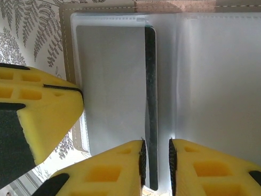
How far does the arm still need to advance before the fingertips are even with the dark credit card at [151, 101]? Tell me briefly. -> I'd say 0.7 inches.
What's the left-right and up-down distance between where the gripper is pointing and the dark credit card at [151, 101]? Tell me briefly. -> Go 0.1 inches to the left and 0.5 inches up.
